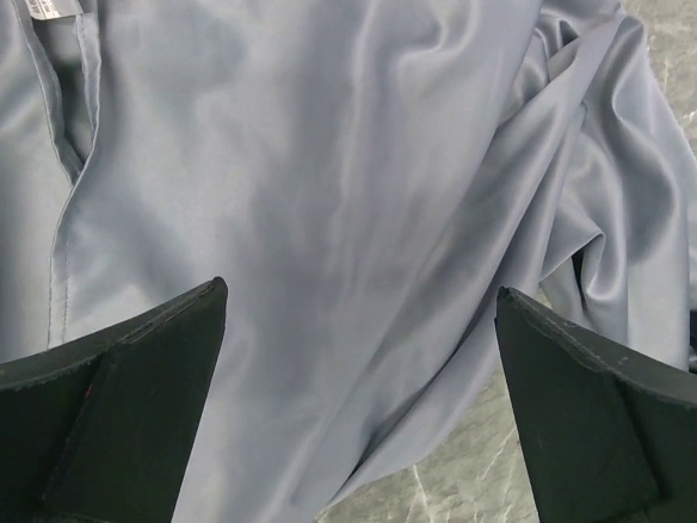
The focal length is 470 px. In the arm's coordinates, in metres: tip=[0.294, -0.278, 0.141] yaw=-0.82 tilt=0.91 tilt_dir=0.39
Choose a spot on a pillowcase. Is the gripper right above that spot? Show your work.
Pillowcase: at (357, 129)
Where the gripper would land: (289, 265)
Gap right in the image ≈ 0.032 m
Gap up in the image ≈ 0.069 m
Image right, in the arm's axes = (cos(yaw), sin(yaw)) = (cos(-0.82), sin(-0.82)) = (0.682, -0.731)
Image up, in the arm's axes = (-sin(yaw), cos(yaw)) = (0.731, 0.682)
Move = gap right * image right + gap up * image up = 0.032 * (0.682, -0.731) + 0.069 * (0.731, 0.682) = (0.072, 0.024) m
New position = tip + move = (0.294, -0.278) + (0.072, 0.024) = (0.366, -0.254) m
Distance to move = sqrt(0.072^2 + 0.024^2) = 0.076 m
Lined up (within 0.02 m)? 0.076 >= 0.02, so no
